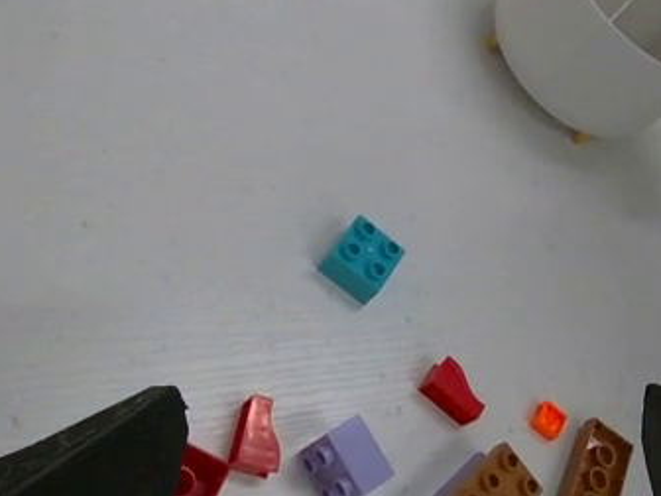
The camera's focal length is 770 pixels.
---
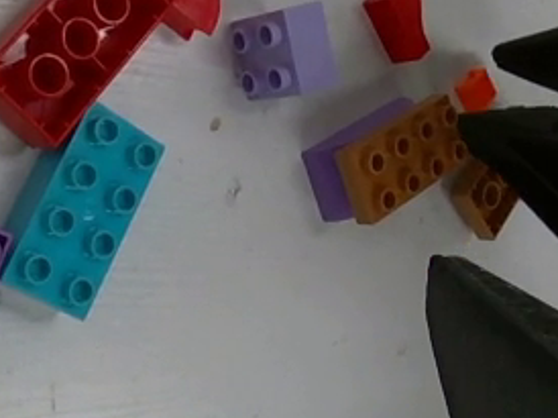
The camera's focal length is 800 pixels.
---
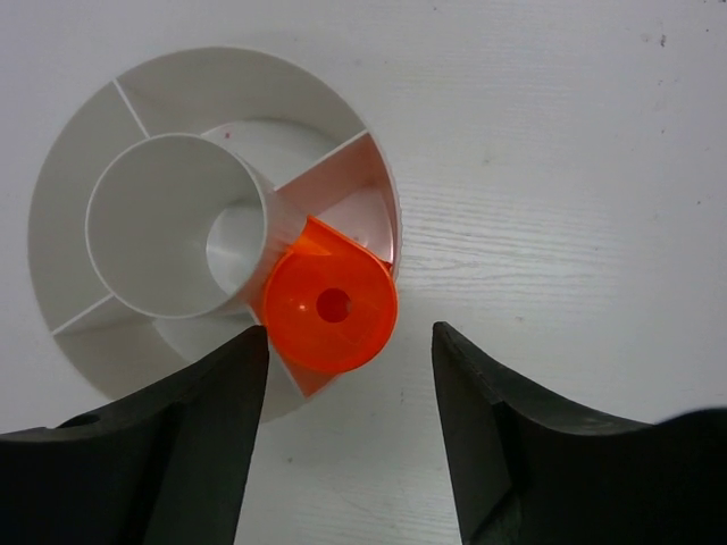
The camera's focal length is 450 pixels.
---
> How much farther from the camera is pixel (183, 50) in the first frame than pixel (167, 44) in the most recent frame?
160 mm
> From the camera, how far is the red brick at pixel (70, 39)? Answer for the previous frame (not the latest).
247 mm
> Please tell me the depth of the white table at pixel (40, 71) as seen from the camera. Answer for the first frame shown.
395 mm
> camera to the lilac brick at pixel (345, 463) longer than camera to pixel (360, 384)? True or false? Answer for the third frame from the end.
false
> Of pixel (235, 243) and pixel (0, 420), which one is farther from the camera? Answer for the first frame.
pixel (235, 243)
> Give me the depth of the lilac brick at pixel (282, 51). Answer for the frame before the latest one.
287 mm
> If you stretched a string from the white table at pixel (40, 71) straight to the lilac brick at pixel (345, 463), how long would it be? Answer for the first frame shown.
235 mm
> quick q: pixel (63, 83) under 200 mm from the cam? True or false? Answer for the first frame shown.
false
